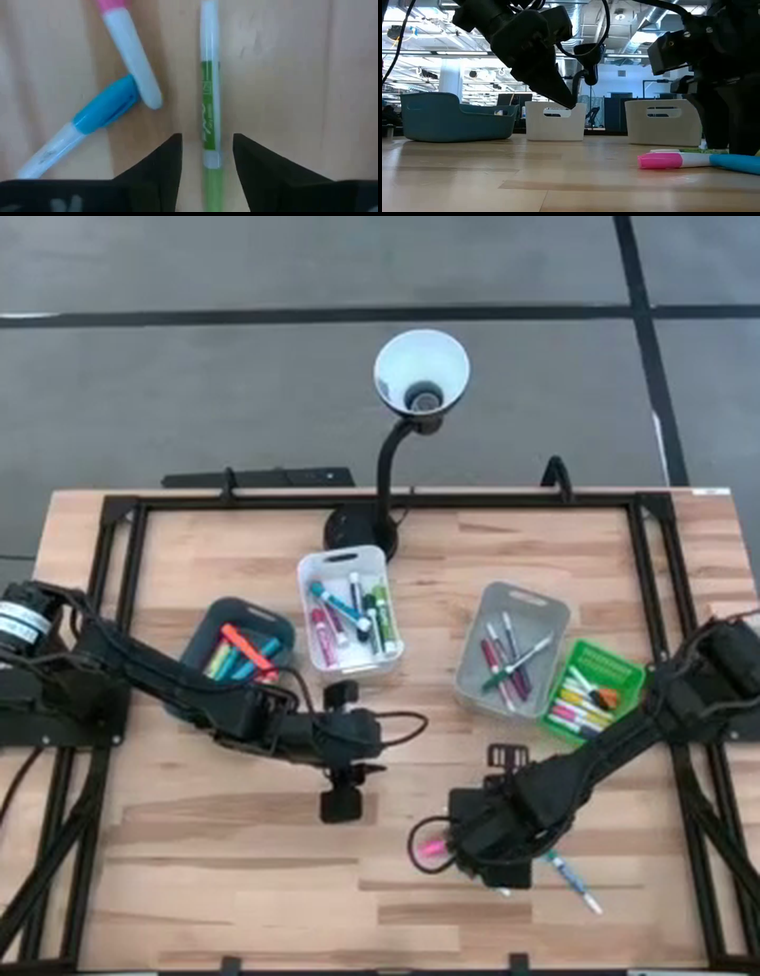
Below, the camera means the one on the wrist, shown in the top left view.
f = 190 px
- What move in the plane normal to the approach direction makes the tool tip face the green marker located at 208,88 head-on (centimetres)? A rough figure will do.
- left by 0 cm; up by 3 cm
